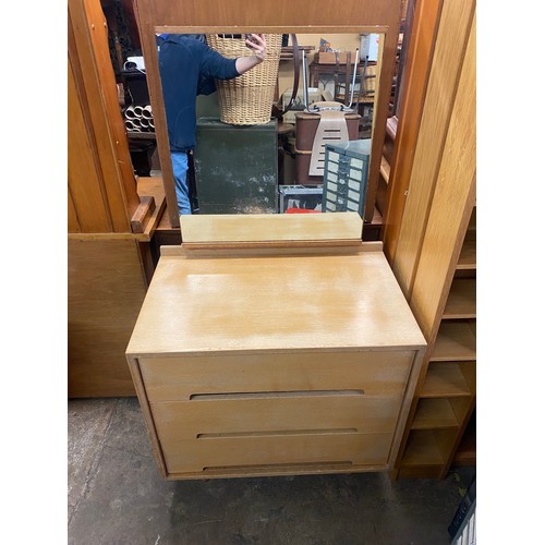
[INFO] farthest of the light oak chest of drawers and the spot at pixel (252, 91): spot at pixel (252, 91)
[INFO] measured depth of the spot at pixel (399, 418) (centimeters): 156
[INFO] the spot at pixel (217, 246) camera distance (centimeters): 169
[INFO] depth to the spot at pixel (203, 198) (centimeters): 176
